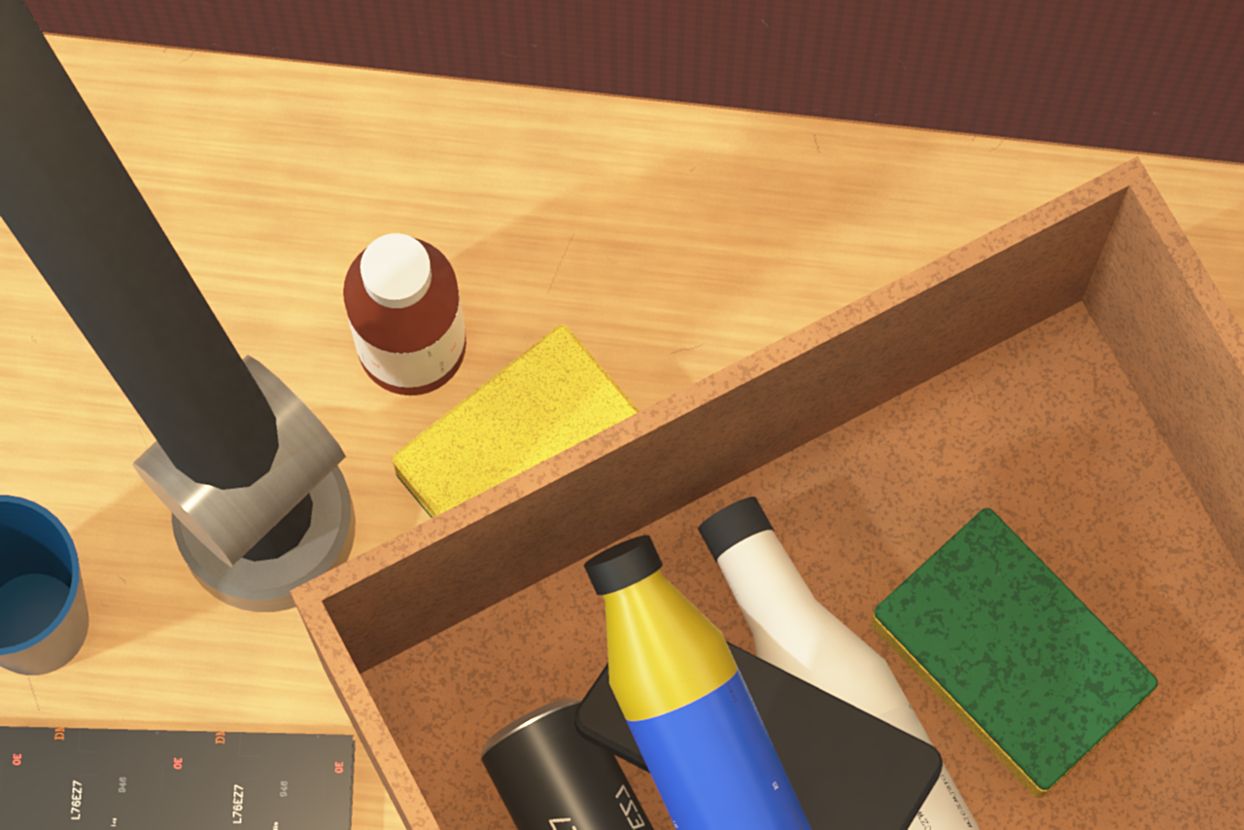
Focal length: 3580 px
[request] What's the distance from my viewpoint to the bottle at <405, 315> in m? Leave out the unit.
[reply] 1.57
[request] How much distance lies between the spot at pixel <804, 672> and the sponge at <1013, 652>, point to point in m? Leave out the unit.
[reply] 0.10
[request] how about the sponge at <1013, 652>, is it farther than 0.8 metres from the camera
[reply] yes
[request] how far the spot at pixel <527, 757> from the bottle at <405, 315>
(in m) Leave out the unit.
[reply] 0.20
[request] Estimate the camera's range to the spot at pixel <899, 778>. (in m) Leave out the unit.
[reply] 1.53
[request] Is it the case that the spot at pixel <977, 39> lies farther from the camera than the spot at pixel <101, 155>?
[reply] yes
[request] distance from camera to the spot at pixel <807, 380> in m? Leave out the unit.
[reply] 1.54
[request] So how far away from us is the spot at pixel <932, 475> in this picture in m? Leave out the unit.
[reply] 1.65
